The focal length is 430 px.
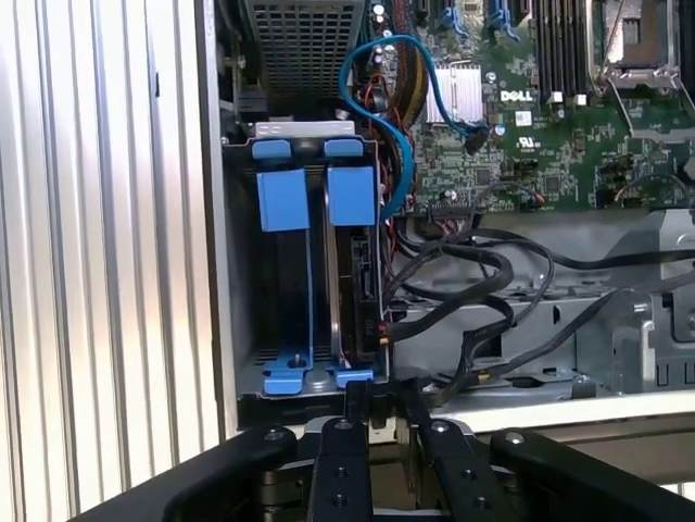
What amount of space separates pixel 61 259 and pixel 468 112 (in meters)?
0.328

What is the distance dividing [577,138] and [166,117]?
0.327 metres

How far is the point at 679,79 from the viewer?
351 millimetres

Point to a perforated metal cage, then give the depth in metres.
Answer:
(305, 45), 0.221 metres

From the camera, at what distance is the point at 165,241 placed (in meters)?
0.330

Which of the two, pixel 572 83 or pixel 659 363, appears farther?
pixel 572 83

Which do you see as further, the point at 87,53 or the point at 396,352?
the point at 87,53

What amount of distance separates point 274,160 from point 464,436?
0.447 ft

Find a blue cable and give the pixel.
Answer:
(405, 156)

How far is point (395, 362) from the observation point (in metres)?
0.253

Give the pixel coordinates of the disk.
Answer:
(345, 285)

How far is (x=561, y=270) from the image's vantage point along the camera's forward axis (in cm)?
35.2

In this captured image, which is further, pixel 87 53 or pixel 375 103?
pixel 87 53

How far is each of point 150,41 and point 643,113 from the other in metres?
0.402

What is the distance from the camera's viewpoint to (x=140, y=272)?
1.075ft

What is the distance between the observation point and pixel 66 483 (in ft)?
1.051

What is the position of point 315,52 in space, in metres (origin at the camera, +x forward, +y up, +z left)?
(0.230, 0.115, 0.017)

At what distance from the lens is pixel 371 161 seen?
19.5 cm

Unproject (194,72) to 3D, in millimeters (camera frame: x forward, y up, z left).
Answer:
(331, 151, 118)

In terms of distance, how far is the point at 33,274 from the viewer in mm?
318
